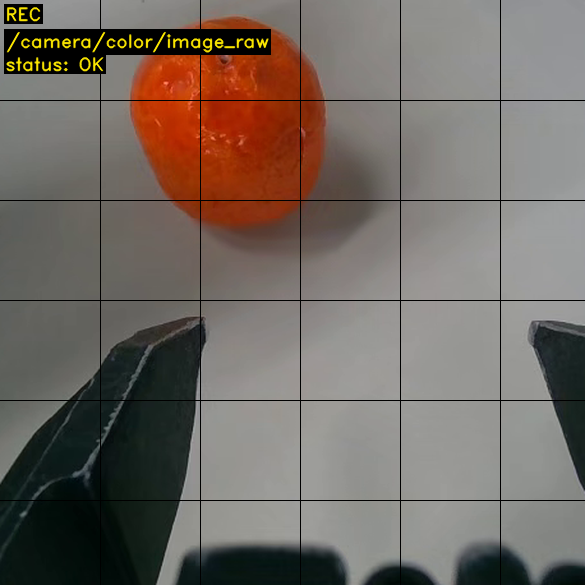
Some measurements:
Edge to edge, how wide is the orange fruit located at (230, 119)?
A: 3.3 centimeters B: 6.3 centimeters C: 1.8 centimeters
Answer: B
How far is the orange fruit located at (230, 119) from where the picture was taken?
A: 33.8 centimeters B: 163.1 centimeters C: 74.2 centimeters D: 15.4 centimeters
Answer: D
